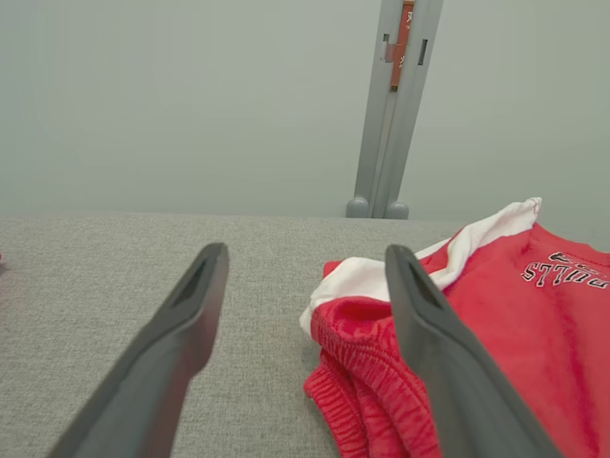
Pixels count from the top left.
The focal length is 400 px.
depth reading for pixel column 429, row 194 (inches) ... 27
camera depth of pixel column 294, row 239 (inches) ... 13
pixel column 117, row 258 depth (from camera) (inches) ... 11
camera range to pixel column 30, row 128 (inches) ... 23
pixel column 457, row 43 to pixel column 30, row 128 dist (inches) ... 26
pixel column 457, row 43 depth estimate (inches) ... 22
real distance pixel column 126, row 318 to pixel column 590, row 379 (inches) ... 10
